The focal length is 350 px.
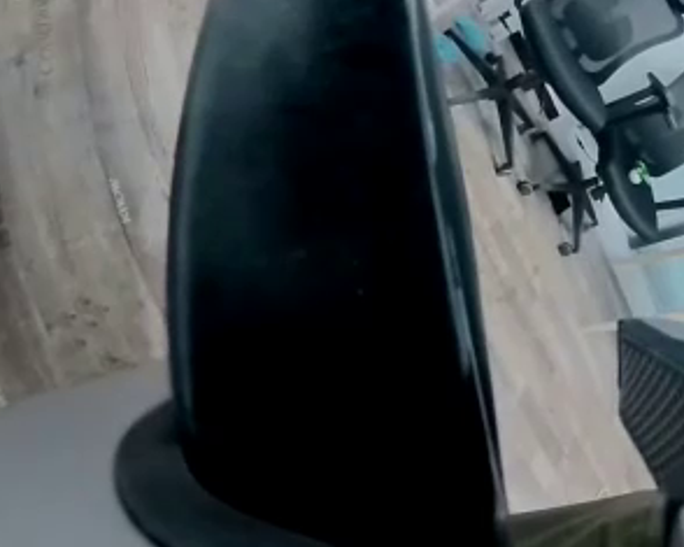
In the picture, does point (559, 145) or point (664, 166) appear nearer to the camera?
point (664, 166)

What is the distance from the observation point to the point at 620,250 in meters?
1.857

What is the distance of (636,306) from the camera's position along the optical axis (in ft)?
6.365

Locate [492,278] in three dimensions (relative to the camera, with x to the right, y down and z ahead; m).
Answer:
(0.527, 0.037, 1.214)

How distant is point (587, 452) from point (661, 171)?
4.728ft

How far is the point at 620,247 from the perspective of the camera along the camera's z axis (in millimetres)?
1858

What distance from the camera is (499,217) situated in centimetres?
128.5

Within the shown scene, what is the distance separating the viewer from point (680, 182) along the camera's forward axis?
1443mm

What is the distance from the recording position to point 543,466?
1196 millimetres

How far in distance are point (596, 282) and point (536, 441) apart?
1015 mm

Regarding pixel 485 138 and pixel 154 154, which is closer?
pixel 154 154

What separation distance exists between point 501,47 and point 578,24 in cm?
57.9

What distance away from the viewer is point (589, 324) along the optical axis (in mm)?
1544

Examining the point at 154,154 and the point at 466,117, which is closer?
the point at 154,154

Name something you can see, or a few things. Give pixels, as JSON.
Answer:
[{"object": "black chair panel", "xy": [324, 224]}]

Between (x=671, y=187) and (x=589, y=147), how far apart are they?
36.47 inches

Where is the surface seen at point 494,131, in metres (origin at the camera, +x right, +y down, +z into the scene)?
(0.651, -0.614, 1.359)

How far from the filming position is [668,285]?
186.8 centimetres
